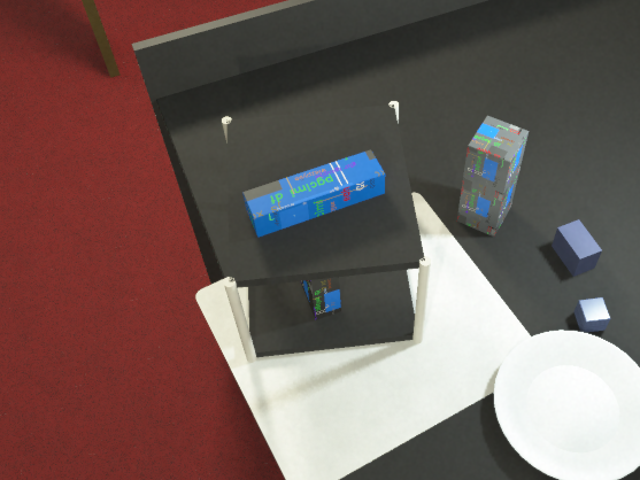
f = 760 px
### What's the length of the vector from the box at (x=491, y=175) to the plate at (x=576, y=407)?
approx 13.9 inches

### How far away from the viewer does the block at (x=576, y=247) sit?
It's roughly 45.4 inches from the lens.

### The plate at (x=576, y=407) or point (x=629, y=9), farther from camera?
I'd go with point (x=629, y=9).

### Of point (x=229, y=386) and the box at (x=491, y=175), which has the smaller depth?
The box at (x=491, y=175) is closer.

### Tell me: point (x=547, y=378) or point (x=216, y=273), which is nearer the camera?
Point (x=547, y=378) sits closer.

